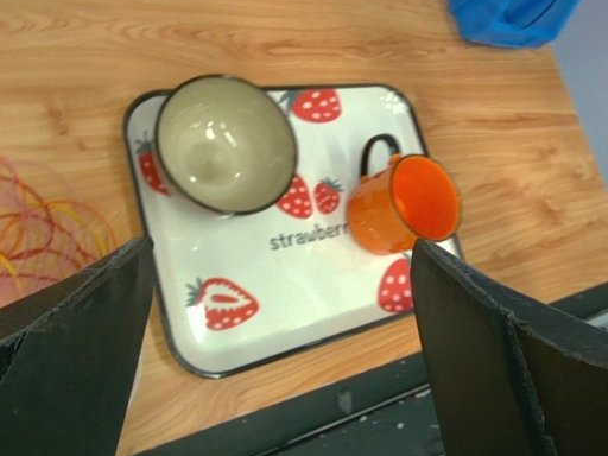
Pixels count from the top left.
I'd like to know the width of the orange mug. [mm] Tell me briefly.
Roughly 106 millimetres.
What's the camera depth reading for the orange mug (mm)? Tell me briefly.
About 504 millimetres.
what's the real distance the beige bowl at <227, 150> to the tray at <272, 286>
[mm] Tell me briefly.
Around 138 millimetres, point to point.
